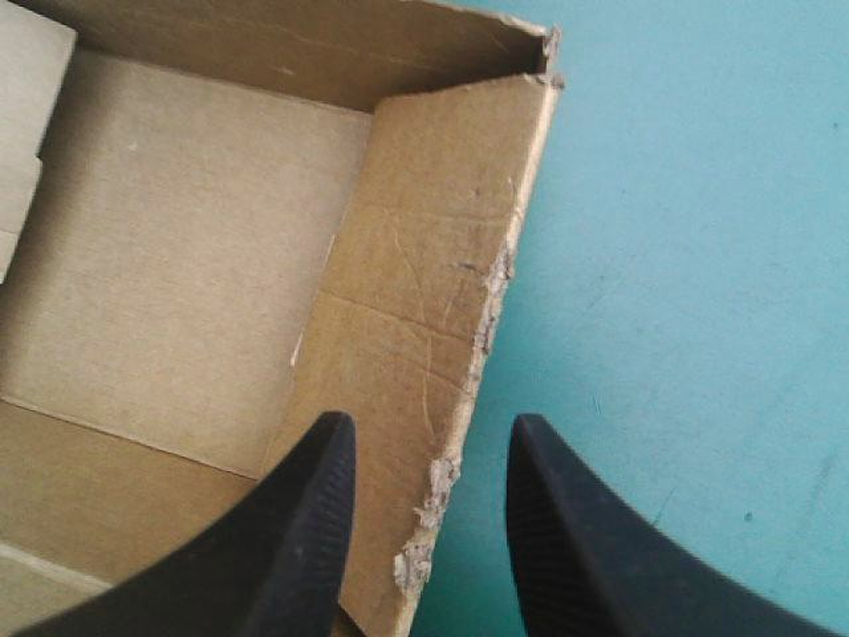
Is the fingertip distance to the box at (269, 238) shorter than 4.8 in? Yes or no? No
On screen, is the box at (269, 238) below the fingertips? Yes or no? No
